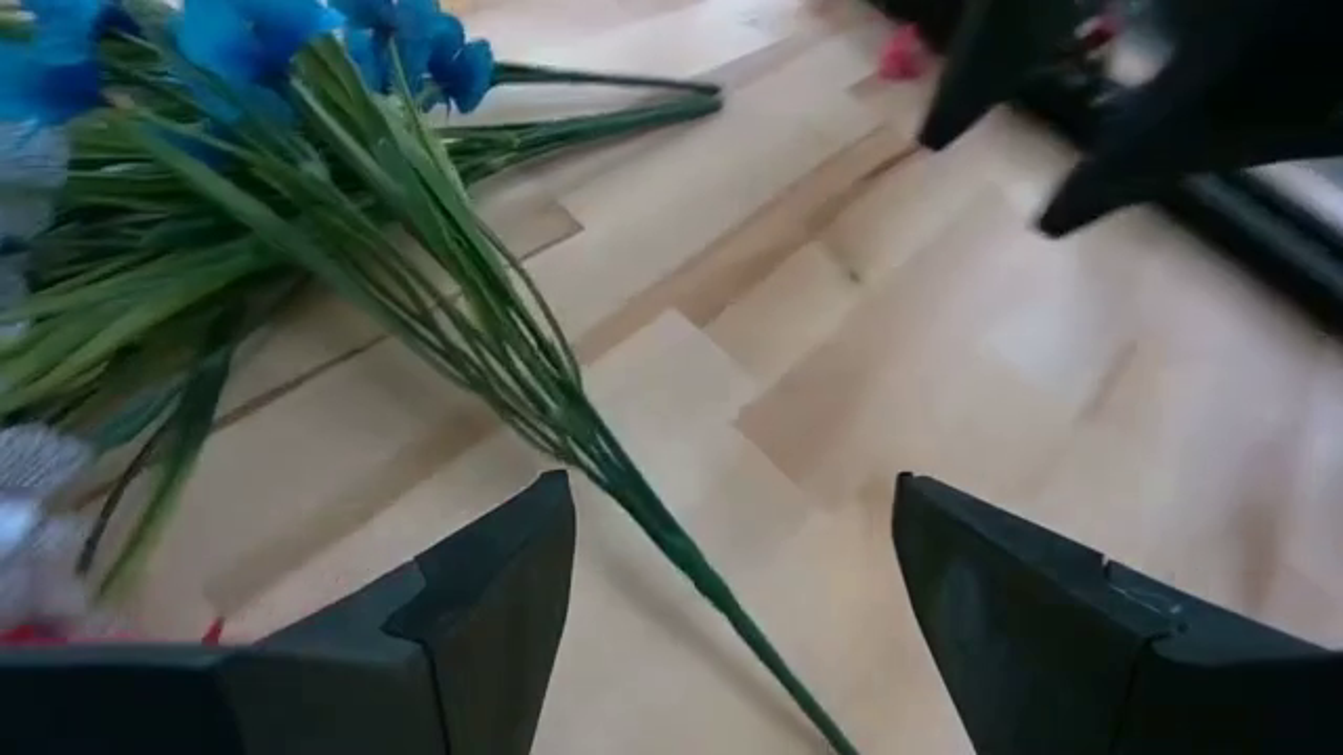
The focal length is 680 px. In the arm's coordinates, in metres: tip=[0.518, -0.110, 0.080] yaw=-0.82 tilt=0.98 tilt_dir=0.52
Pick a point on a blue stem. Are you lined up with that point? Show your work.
Blue stem: at (632, 504)
Spot straight below the gripper: (618, 626)
Offset right in the image ≈ -0.003 m
Offset up in the image ≈ 0.023 m
Image right, in the arm's axes = (cos(yaw), sin(yaw)) = (cos(-0.82), sin(-0.82)) = (0.682, -0.731)
Image up, in the arm's axes = (-sin(yaw), cos(yaw)) = (0.731, 0.682)
Move = offset right × image right + offset up × image up = -0.003 × (0.682, -0.731) + 0.023 × (0.731, 0.682) = (0.015, 0.018) m
New position = tip + move = (0.518, -0.110) + (0.015, 0.018) = (0.533, -0.092) m
Length of the move = √(0.015² + 0.018²) = 0.023 m
Lined up (within 0.02 m)? 0.023 ≥ 0.02, so no
